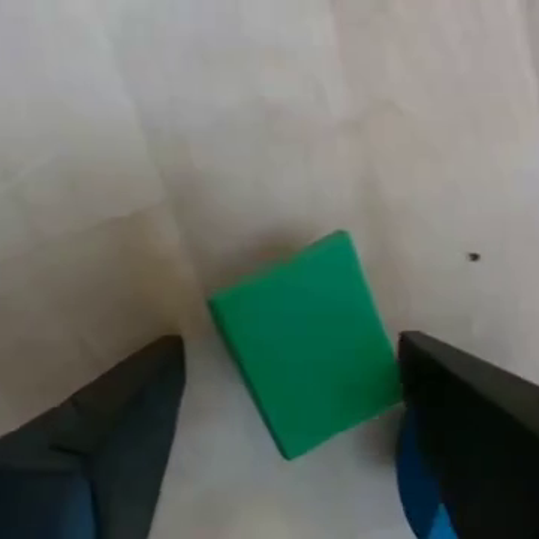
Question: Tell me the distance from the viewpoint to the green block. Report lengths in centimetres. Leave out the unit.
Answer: 9.0

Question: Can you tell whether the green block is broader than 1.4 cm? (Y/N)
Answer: Y

